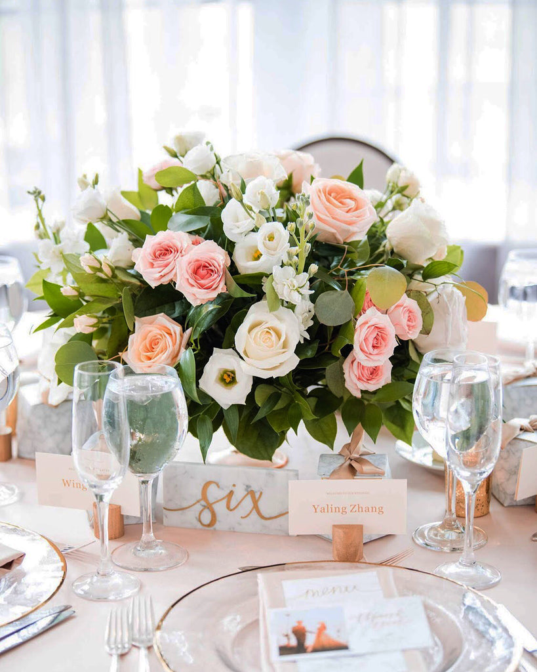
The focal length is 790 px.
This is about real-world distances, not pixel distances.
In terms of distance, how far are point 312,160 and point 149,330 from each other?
42 cm

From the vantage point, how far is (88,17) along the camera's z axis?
12.0 feet

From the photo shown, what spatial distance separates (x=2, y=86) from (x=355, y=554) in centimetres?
338

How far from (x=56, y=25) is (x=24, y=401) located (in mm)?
2920

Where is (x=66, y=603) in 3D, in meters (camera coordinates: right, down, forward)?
(-0.23, 0.30, 0.88)

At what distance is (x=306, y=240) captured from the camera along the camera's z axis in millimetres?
991

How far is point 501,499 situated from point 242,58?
3.05m

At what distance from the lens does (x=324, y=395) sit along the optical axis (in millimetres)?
1093

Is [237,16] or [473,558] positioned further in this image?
[237,16]

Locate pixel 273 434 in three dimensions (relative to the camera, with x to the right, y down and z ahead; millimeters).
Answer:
(6, 135, 1085)

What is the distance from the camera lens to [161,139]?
12.6 ft

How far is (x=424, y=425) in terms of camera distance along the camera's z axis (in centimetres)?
96

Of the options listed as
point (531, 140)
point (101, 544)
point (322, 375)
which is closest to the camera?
point (101, 544)

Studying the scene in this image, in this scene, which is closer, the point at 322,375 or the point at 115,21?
the point at 322,375

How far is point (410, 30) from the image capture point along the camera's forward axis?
359cm

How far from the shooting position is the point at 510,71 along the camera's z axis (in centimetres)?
357

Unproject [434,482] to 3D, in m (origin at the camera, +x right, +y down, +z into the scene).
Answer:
(0.25, 0.22, 1.20)

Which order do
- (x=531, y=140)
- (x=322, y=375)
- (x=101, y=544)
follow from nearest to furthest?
(x=101, y=544), (x=322, y=375), (x=531, y=140)

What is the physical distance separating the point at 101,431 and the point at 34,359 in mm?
899

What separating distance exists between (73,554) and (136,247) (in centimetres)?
44

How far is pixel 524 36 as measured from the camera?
3.53m

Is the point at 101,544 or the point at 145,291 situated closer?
the point at 101,544

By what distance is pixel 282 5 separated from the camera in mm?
3609
